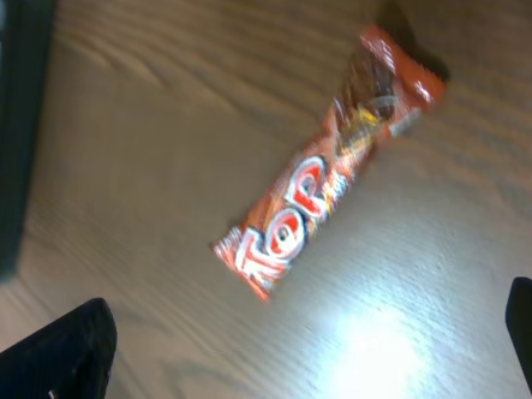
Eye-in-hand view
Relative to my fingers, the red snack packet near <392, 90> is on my right.
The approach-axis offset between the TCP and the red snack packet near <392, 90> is 125 millimetres.
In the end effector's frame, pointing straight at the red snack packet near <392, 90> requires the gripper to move up.
